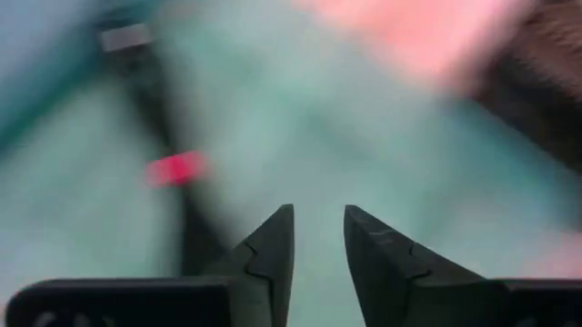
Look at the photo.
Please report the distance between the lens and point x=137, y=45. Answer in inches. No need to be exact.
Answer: ~8 inches.
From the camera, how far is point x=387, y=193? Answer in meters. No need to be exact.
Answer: ~0.18 meters.
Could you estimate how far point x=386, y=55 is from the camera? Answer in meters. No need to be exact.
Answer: ~0.21 meters.
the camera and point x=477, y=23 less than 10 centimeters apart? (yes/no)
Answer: No.
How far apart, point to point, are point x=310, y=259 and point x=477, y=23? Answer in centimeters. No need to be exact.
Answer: ~21 centimeters.
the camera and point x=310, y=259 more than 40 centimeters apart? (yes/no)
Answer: No.
